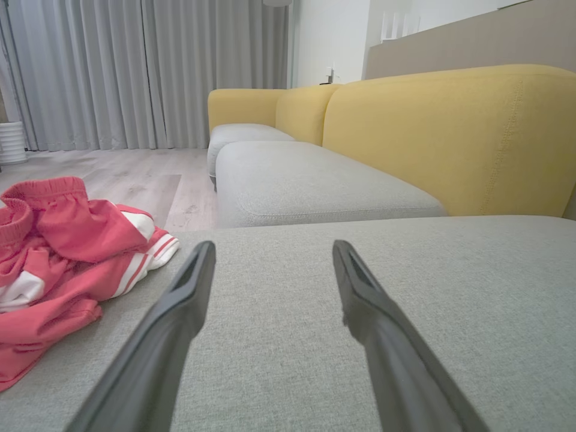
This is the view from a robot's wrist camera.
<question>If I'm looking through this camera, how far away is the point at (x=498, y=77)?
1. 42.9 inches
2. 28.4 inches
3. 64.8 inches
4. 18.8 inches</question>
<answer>2. 28.4 inches</answer>
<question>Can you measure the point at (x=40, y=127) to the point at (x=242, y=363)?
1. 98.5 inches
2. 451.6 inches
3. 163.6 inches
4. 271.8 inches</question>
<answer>3. 163.6 inches</answer>
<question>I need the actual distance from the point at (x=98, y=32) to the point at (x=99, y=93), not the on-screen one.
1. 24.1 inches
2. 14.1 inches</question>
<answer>1. 24.1 inches</answer>
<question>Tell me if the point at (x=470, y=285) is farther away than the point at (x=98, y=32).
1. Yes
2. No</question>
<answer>2. No</answer>
